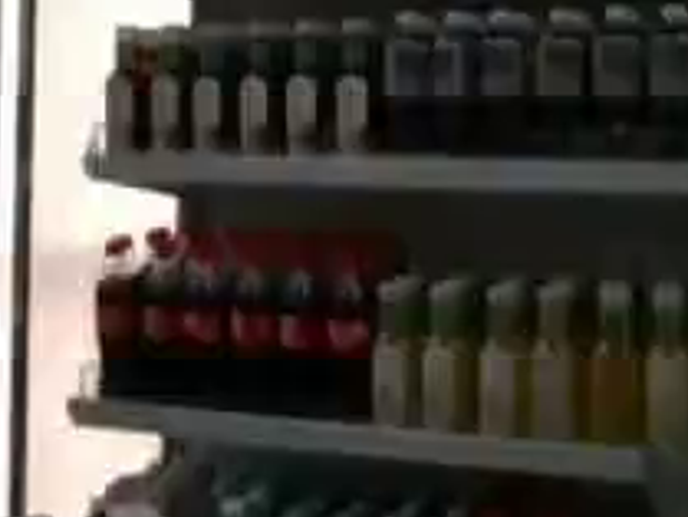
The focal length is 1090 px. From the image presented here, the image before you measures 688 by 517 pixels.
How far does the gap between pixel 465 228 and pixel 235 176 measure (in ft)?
1.356

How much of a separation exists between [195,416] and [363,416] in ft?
0.765

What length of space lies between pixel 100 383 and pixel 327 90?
54.4 cm

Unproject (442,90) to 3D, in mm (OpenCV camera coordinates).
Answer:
(135, -226, 1465)

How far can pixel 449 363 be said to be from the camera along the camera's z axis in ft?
4.689

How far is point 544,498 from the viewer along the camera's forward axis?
1.500m

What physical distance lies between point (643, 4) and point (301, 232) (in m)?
0.663

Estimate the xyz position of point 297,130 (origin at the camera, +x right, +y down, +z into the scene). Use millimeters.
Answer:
(-62, -179, 1531)

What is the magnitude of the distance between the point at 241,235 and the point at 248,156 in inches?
8.30

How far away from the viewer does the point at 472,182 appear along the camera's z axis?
4.674 feet

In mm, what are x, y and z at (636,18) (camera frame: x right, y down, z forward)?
(379, -310, 1385)

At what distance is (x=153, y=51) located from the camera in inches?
63.69

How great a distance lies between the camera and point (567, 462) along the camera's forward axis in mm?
1344

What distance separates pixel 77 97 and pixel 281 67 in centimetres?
98.8

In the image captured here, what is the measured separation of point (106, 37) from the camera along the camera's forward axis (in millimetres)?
2382

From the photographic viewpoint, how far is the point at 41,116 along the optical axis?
2.439 meters

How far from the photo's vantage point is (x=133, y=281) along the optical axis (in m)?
1.605

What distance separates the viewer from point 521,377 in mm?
1398
